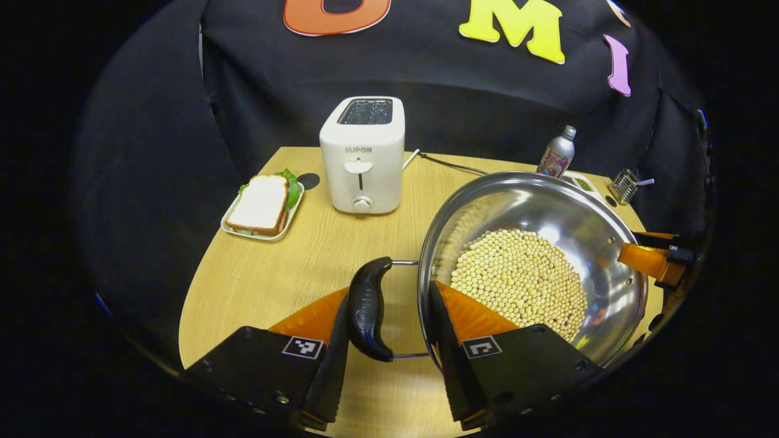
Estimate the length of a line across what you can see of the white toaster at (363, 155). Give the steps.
Physical span ≈ 11.0 cm
Edges: (322, 155), (404, 155)
Span in the image = 404 − 322 = 82 px
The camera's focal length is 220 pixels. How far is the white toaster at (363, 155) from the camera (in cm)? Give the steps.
Depth = focal length × physical span ÷ span in the image = 220 × 11.0 ÷ 82 = 29.5 cm
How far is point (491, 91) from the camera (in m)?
0.480
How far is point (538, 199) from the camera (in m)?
0.212
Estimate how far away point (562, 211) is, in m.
0.205
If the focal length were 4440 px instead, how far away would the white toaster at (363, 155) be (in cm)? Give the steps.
Depth = focal length × physical span ÷ span in the image = 4440 × 11.0 ÷ 82 = 595.6 cm
